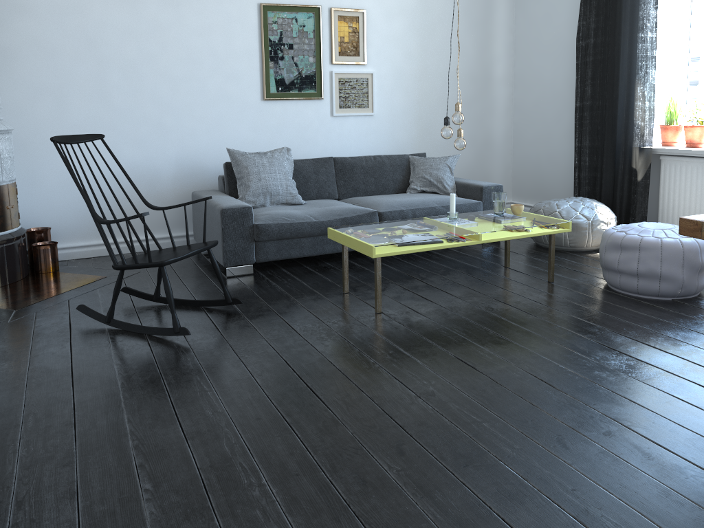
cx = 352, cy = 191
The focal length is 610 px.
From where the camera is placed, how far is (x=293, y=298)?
3.63 m

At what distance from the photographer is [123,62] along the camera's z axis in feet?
15.5

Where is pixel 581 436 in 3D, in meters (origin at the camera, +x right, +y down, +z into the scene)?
(0.78, 0.83, 2.05)

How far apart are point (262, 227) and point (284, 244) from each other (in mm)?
214

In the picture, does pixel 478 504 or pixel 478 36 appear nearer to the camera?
pixel 478 504

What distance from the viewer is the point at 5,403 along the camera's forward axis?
236 centimetres

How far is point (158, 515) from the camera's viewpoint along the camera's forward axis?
1683 mm

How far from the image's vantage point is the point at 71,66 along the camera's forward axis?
15.0ft

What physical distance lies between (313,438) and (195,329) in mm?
1273

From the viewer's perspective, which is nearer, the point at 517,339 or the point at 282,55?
the point at 517,339

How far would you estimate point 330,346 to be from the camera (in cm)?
288

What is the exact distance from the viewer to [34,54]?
14.6 ft

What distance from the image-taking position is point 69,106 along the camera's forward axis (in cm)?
460

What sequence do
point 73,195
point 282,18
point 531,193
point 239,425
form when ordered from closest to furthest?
point 239,425 → point 73,195 → point 282,18 → point 531,193

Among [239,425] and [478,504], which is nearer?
[478,504]

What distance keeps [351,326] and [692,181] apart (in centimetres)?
314

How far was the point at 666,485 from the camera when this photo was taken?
1.78 metres

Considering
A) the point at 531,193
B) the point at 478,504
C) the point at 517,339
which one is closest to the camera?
the point at 478,504

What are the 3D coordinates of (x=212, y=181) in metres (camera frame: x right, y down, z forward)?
(-1.18, -0.09, 5.14)

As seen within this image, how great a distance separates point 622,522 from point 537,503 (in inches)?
8.6

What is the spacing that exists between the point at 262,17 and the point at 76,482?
13.3ft

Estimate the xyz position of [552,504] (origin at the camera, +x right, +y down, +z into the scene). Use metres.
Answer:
(0.56, 0.88, 1.70)

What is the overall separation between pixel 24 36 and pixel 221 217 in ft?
6.72
